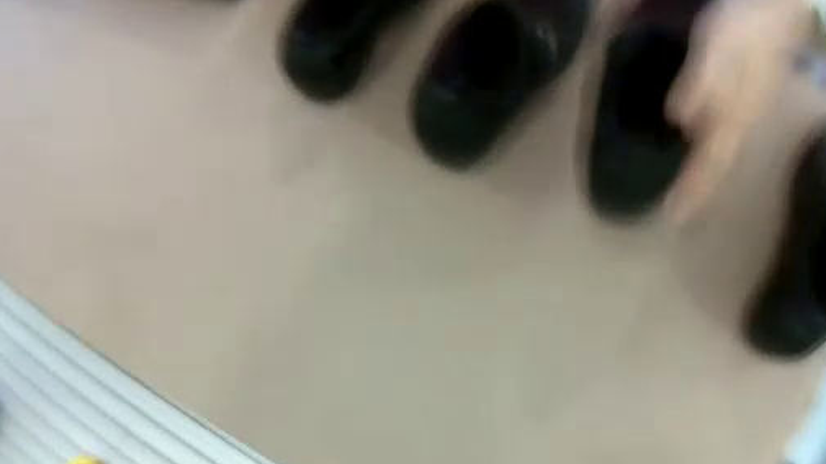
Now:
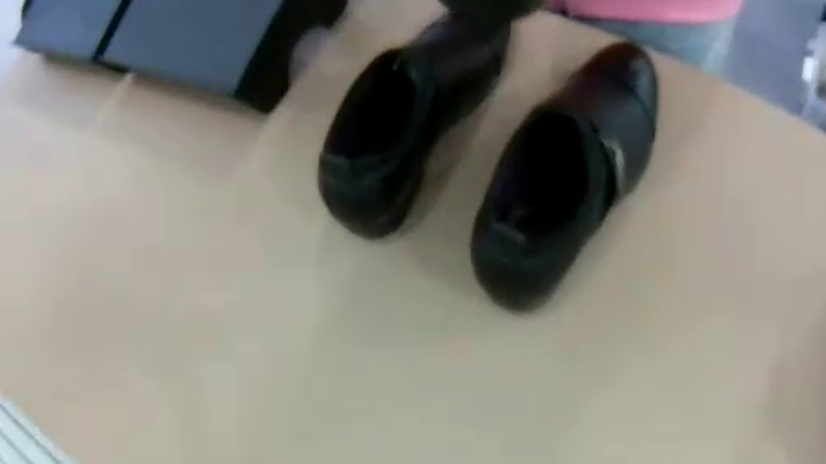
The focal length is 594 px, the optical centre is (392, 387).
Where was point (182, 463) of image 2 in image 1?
[148, 302]
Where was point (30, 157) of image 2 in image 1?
[9, 40]
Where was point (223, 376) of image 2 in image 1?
[188, 223]
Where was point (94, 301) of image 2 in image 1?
[69, 164]
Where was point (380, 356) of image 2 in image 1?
[329, 204]
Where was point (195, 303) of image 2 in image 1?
[164, 160]
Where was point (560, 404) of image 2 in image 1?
[487, 248]
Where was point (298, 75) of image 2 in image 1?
out of view
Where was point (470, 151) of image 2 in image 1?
[418, 32]
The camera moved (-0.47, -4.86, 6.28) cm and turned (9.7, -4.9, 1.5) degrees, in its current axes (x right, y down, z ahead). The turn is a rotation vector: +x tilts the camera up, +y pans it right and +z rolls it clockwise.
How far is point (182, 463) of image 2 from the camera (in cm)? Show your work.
In image 1: (148, 302)
Lens distortion: too large to triangulate
Depth by eye ≈ 48.4 cm
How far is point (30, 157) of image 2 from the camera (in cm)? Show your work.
In image 1: (9, 40)
Lens distortion: too large to triangulate
Depth by eye ≈ 60.6 cm
